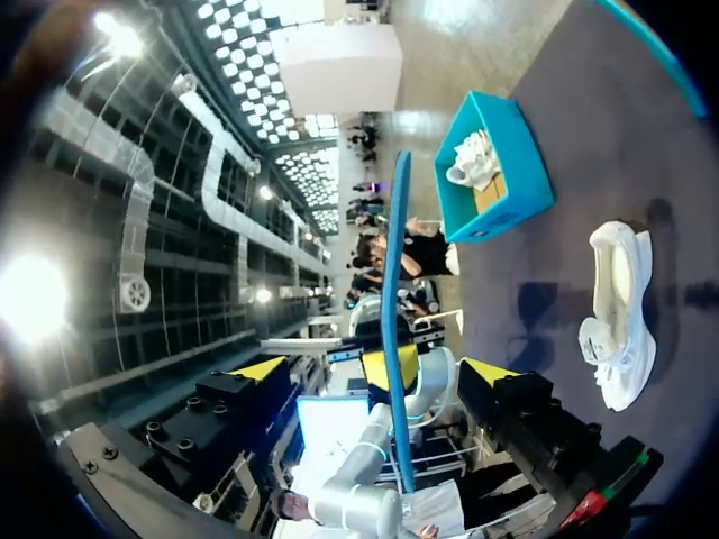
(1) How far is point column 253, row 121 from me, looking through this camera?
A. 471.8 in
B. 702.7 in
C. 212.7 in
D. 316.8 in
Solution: C
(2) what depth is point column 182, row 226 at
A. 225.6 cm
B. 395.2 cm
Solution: B
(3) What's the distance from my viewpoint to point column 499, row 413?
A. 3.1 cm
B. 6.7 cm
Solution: B
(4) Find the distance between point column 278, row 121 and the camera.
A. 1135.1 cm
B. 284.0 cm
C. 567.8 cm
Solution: C
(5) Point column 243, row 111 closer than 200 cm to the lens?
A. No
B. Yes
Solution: A
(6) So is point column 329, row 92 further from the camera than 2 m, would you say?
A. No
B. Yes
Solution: B
